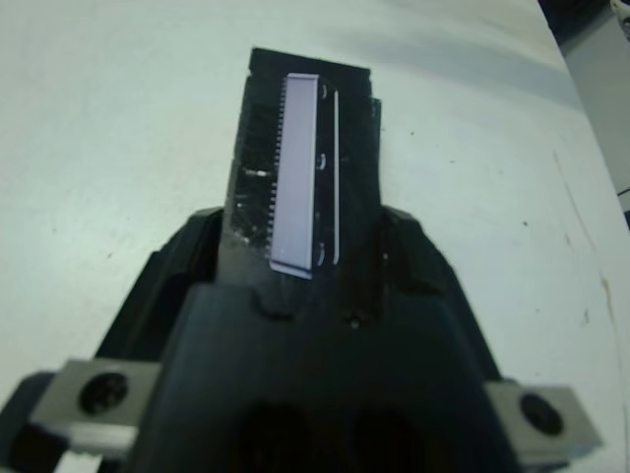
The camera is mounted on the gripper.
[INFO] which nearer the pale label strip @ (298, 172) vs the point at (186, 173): The pale label strip @ (298, 172).
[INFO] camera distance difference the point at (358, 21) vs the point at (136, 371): 18.6 centimeters.
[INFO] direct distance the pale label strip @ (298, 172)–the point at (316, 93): 4.3 centimeters.
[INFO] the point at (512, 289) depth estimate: 15.9 centimeters.
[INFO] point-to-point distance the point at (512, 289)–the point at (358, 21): 23.0 centimeters.
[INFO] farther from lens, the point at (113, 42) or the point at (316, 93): The point at (113, 42).
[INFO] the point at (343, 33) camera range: 22.5 centimeters.
